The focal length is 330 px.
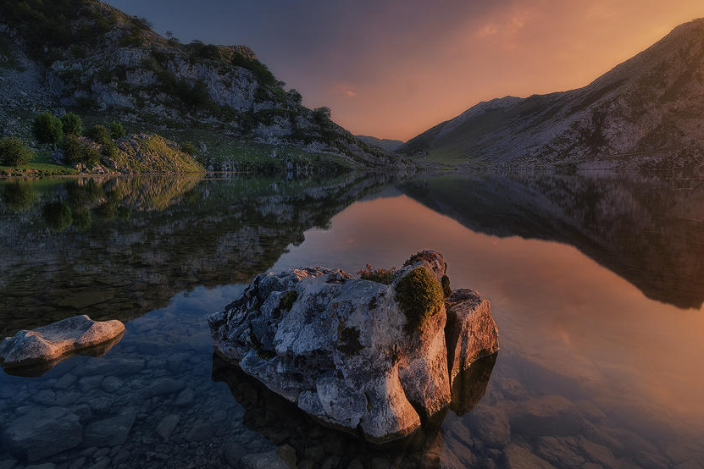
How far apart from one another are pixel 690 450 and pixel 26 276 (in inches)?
1069

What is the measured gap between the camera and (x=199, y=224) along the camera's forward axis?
32.4 m

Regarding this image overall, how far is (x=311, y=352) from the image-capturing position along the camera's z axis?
30.8 ft

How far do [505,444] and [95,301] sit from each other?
678 inches

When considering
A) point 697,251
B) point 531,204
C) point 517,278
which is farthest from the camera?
point 531,204

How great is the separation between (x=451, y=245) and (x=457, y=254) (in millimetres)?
2693

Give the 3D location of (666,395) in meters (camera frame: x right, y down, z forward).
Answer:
(9.38, 4.82, 9.87)

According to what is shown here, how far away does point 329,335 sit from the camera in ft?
30.6

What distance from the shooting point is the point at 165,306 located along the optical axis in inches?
609

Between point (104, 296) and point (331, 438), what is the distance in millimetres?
13749

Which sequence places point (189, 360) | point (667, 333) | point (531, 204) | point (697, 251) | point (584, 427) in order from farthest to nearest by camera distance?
point (531, 204)
point (697, 251)
point (667, 333)
point (189, 360)
point (584, 427)

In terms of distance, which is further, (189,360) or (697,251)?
(697,251)

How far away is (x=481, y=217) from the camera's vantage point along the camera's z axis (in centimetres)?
4101

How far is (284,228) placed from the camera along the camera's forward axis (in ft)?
107

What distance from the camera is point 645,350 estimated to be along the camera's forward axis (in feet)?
40.4

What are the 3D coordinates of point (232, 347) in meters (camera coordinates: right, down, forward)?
(-4.00, 3.81, 11.44)

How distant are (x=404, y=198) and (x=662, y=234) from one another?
36.6 metres

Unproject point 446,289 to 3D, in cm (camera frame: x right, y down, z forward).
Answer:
(381, 224, 1344)

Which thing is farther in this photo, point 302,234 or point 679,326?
point 302,234

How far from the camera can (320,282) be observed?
1088cm

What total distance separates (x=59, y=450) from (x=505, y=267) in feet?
72.7

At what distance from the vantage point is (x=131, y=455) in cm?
751

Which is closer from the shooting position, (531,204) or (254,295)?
(254,295)
